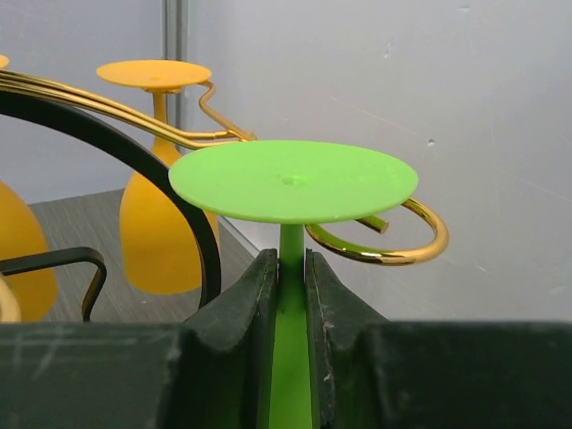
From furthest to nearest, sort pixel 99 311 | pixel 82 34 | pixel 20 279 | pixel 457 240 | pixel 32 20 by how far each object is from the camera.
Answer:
pixel 82 34 → pixel 32 20 → pixel 99 311 → pixel 457 240 → pixel 20 279

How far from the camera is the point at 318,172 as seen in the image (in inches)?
4.89

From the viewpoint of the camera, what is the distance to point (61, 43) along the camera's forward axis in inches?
22.49

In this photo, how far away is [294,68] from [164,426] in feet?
1.479

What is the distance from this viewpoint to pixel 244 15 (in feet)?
1.652

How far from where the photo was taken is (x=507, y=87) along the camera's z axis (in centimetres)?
27.2

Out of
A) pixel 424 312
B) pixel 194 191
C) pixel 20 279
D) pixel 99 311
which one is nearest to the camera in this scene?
pixel 194 191

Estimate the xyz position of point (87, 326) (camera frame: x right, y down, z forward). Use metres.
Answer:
(-0.017, 0.010, 0.035)

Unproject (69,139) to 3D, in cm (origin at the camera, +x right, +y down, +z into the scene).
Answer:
(-34.2, -12.0, 63.8)

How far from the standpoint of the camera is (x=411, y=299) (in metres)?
0.377

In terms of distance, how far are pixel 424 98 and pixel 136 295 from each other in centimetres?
36.4

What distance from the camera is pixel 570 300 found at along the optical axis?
0.265m

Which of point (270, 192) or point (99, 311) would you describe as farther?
point (99, 311)

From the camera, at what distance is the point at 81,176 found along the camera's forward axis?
675 millimetres

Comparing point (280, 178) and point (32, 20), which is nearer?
point (280, 178)

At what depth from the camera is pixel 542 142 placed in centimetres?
26.0

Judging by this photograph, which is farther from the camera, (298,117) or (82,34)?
(82,34)

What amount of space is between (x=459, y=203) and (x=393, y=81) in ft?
0.395

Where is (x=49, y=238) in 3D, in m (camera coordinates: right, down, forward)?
(-0.306, 0.032, 0.523)

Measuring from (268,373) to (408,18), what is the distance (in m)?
0.314

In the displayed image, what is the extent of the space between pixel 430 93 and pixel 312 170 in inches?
9.37

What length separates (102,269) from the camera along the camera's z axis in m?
0.204

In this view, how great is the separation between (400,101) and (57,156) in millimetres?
548
